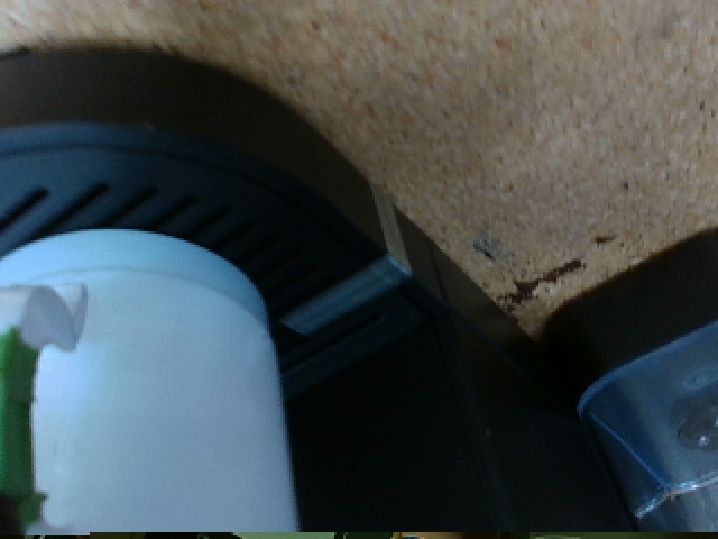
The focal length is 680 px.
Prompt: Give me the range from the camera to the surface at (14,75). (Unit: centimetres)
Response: I'd say 13.0cm.

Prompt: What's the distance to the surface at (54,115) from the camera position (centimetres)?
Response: 12.0cm, roughly.

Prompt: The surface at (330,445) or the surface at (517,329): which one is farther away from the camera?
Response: The surface at (517,329) is farther.

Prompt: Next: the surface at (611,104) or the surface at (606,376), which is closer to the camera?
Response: The surface at (611,104), by the look of it.

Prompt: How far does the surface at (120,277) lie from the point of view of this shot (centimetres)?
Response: Estimated at 12.9cm.

